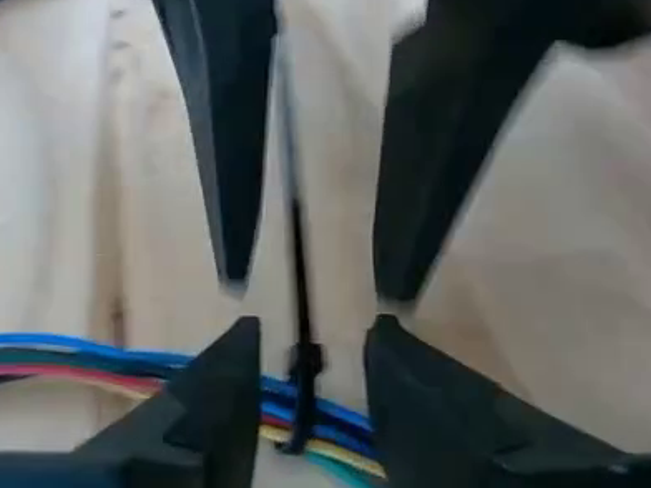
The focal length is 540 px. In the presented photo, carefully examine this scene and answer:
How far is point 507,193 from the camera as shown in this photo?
0.17 metres

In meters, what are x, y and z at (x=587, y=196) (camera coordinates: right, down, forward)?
(0.078, -0.014, 0.173)

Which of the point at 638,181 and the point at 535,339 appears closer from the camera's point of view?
the point at 535,339

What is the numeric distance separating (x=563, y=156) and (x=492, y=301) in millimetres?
66

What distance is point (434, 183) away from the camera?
0.355 feet

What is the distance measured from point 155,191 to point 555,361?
12.1 centimetres

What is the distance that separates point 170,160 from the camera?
0.17 meters

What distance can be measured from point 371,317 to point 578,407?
0.05 m

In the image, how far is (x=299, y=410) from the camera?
120mm

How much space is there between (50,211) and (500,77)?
0.13 meters

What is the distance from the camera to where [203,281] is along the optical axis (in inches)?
5.68

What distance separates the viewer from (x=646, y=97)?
0.679ft

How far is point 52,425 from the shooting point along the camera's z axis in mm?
116

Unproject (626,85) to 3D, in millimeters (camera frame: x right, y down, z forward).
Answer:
(109, -58, 211)

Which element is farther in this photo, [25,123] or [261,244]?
[25,123]

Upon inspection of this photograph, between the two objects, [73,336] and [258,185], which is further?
[73,336]

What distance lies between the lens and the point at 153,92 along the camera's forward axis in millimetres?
196

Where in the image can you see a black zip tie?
[303,394]
